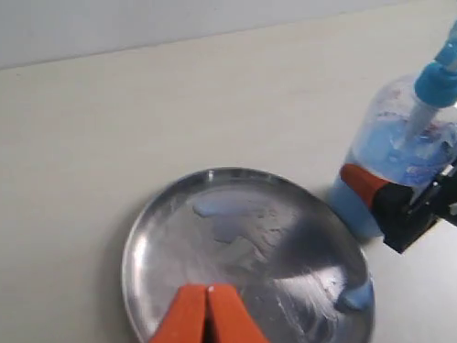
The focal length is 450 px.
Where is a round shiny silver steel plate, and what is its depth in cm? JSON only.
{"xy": [244, 228], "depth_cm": 49.3}
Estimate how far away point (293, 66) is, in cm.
66.7
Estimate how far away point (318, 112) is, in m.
0.622
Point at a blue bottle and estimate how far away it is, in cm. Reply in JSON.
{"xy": [419, 121], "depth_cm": 37.4}
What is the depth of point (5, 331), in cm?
38.9
